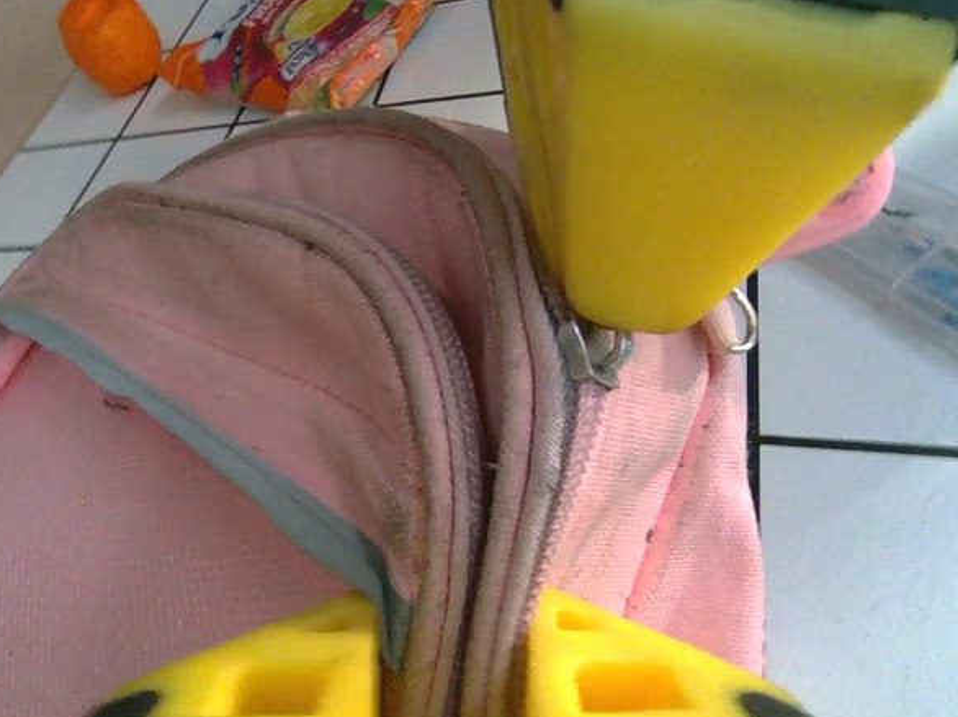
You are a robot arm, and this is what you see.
[request] on the wrist cam picture how far up or down is the bag located at 273,387 from where the fingers aim
[centimetres] Roughly is fine.
[reply] Up by 2cm
[request] Can you tell me the distance from the gripper's fingers to the colourful snack packet located at 288,53? [centimetres] Roughly is fine.
[reply] Approximately 38cm
[request] From the wrist camera, does the bag located at 273,387 show up left or right of the gripper?
[reply] Left
[request] Report the distance the bag located at 273,387 lies ahead of the fingertips along the gripper's heading. [centimetres] Roughly is fine.
[reply] Approximately 4cm
